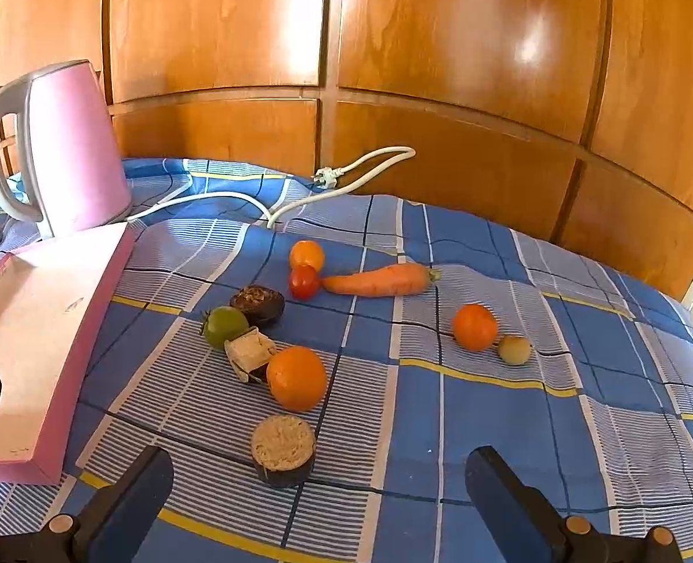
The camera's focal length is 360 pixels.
Operator: Measure how far the green fruit seen at x=225, y=327 and the pale cut chunk seen at x=249, y=352 are from each other.
A. 92 millimeters
B. 154 millimeters
C. 55 millimeters
D. 33 millimeters
Robot: D
Operator: Measure how far the small pale fruit seen at x=515, y=349 and the red tomato seen at x=304, y=281 are from each other.
A. 281 millimeters
B. 185 millimeters
Robot: B
Operator: Measure how far the surface at x=192, y=129 and the carrot seen at x=376, y=281 are from each other.
A. 86 millimeters
B. 403 millimeters
C. 873 millimeters
D. 186 millimeters
Robot: B
